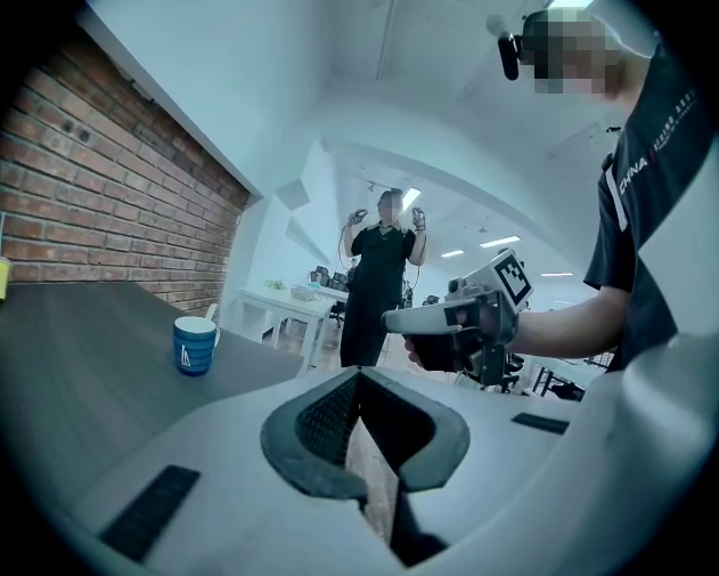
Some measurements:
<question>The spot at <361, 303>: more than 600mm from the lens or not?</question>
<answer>Yes</answer>
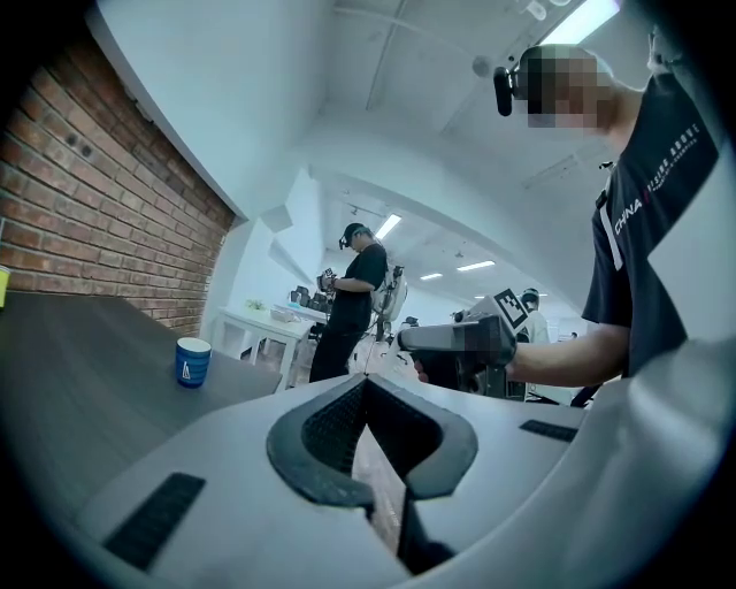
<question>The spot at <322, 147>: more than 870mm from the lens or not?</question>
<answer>Yes</answer>
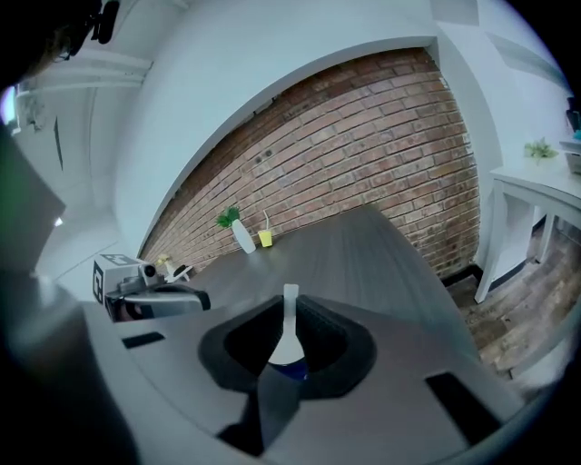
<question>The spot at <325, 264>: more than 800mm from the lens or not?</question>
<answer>No</answer>
